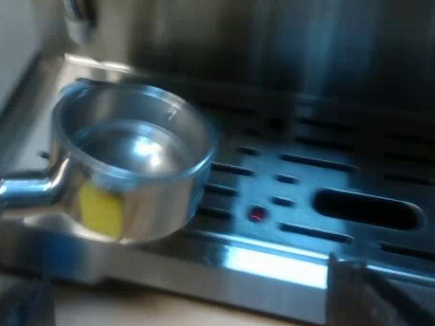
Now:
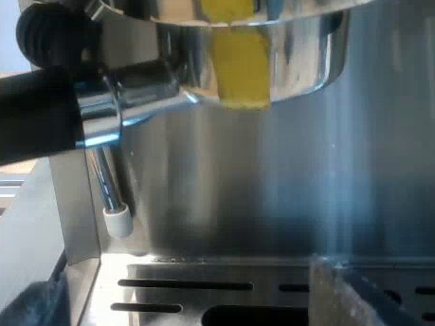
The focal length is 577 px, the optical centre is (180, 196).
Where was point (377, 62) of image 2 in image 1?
out of view
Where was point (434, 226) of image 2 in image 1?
[322, 68]
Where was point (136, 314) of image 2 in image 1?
hidden
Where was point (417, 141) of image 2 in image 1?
out of view
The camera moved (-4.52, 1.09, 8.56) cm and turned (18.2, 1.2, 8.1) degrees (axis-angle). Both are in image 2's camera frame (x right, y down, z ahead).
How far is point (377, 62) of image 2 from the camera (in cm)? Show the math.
Match in image 1: out of view, so can't triangulate
Estimated depth: about 23.8 cm
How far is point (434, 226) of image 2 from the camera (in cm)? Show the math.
Match in image 1: (322, 68)
Lens distortion: small
Corrected for the turn = (322, 68) rotated by (-18.2, -1.2, -8.1) degrees = (300, 236)
Shift in x = 300 - 434 = -134 px
Pixels from centre = 300 - 180 = 120 px
Depth = (focal length * move right - pixels from centre * move ahead) / shift = (577 * (-4.52) - 120 * 8.56) / (-134) = (-2608.04 - 1027.2) / (-134) = -3635.24 / (-134) = 27.1 cm
